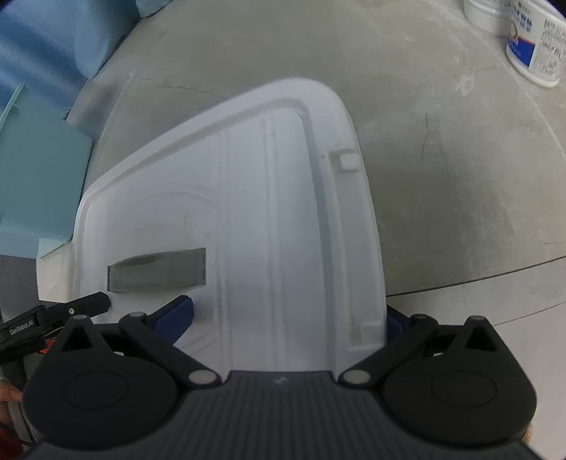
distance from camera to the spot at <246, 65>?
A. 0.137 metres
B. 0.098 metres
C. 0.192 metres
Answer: C. 0.192 metres
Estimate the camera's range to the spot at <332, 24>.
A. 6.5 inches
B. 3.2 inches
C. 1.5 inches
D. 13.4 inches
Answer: A. 6.5 inches
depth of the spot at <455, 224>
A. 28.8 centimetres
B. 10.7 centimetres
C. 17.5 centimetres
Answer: B. 10.7 centimetres
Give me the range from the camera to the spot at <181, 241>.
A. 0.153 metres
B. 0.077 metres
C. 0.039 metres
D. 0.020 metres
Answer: A. 0.153 metres
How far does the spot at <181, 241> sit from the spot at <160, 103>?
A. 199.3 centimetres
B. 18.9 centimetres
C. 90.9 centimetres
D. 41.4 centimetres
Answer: B. 18.9 centimetres
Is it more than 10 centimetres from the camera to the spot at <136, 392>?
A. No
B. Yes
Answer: A. No
